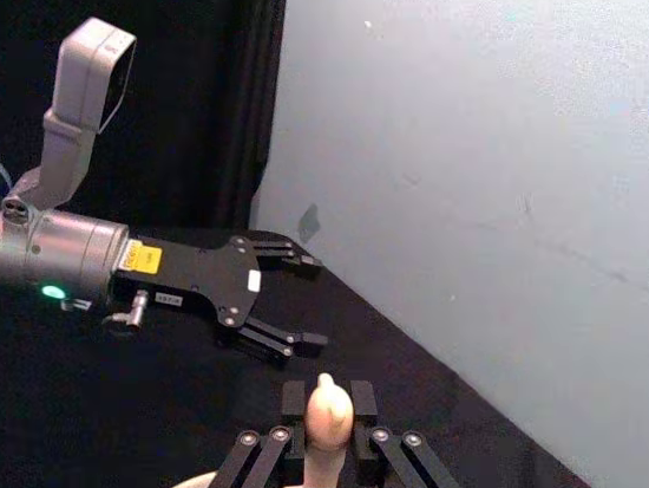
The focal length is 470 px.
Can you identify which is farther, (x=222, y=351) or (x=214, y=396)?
(x=222, y=351)

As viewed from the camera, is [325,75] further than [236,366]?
Yes

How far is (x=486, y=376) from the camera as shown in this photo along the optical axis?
1.667ft

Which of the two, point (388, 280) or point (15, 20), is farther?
point (15, 20)

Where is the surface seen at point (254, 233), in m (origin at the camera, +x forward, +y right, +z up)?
(0.845, -0.128, 0.019)

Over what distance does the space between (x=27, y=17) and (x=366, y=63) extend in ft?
1.735

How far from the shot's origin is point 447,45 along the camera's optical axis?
551 mm

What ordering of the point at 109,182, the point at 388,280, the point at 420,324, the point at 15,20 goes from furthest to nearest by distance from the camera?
the point at 109,182
the point at 15,20
the point at 388,280
the point at 420,324

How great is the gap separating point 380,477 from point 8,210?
0.257m

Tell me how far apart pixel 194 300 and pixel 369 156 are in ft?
1.400

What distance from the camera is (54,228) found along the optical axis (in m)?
0.286

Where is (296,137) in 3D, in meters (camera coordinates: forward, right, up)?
(0.852, -0.051, 0.194)

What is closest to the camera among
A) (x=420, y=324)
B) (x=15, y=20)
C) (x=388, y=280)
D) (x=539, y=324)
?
(x=539, y=324)

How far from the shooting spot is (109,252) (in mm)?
296

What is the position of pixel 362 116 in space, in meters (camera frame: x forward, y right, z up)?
(0.690, 0.056, 0.188)

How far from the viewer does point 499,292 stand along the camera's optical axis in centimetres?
49.6

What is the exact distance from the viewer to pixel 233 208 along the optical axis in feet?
3.166

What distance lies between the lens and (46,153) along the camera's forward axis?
0.239 metres

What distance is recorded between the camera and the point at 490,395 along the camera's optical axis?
0.505 metres

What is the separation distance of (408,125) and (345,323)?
26.8cm

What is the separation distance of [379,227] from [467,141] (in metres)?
0.182

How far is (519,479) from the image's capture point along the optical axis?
0.393 m

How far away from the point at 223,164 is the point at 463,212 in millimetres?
544
